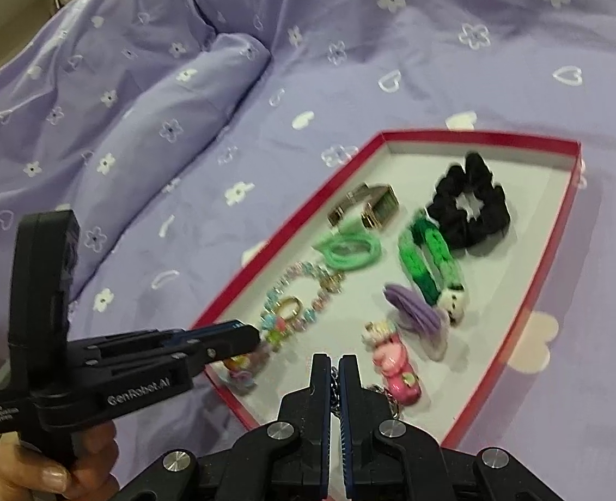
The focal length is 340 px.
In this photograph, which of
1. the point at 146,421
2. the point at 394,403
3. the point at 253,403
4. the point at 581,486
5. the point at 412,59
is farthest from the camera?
the point at 412,59

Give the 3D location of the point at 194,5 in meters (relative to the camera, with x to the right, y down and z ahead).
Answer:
(-0.306, -0.644, 0.667)

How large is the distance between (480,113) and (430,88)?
84mm

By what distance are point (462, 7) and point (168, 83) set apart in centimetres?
57.5

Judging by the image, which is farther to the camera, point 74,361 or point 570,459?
point 74,361

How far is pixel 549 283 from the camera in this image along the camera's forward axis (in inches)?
6.28

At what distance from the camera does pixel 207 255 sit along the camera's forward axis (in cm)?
37.5

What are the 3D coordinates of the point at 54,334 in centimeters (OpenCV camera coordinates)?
(-12.2, 3.7, 12.3)

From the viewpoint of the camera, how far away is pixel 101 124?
64.2 centimetres

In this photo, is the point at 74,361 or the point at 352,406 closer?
the point at 352,406

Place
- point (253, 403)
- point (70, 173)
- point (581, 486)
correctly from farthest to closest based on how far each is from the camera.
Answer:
1. point (70, 173)
2. point (253, 403)
3. point (581, 486)

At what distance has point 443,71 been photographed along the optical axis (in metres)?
0.361

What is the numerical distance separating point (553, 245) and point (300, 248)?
20.7 centimetres

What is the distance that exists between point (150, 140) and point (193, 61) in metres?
0.229

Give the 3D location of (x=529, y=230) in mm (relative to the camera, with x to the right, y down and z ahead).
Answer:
(151, -16, 193)

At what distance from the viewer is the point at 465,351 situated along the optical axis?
16.2 centimetres

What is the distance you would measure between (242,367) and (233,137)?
1.580ft

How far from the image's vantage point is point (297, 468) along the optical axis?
67mm

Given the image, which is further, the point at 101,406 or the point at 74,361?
the point at 74,361

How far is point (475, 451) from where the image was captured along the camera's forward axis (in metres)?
0.120

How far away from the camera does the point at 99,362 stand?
14.4cm

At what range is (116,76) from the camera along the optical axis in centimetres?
64.3

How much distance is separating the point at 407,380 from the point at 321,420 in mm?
85
